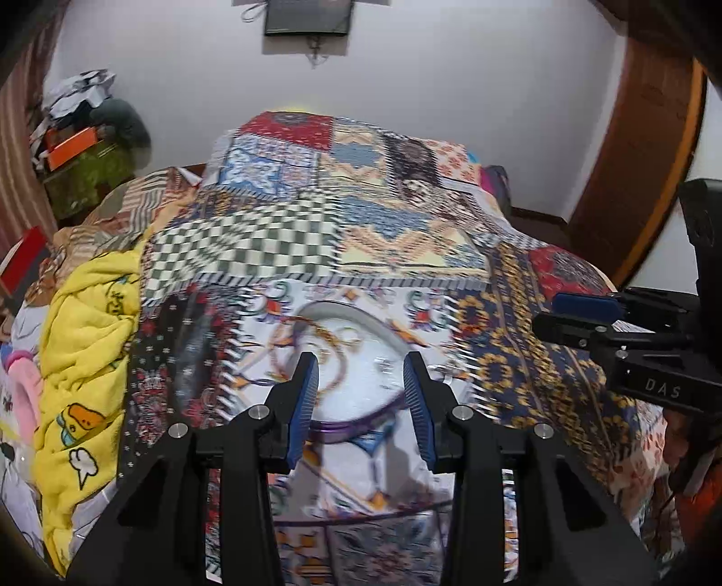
whether the spot at (515, 154) is farther from the viewer than the spot at (189, 300)
(A) Yes (B) No
A
When you look at this picture and think about how far things are from the camera, which would you say is nearer, the spot at (241, 201) or the spot at (212, 218)?
(A) the spot at (212, 218) (B) the spot at (241, 201)
A
The spot at (192, 122) or the spot at (574, 145): which one is nearer the camera?
(A) the spot at (192, 122) (B) the spot at (574, 145)
A
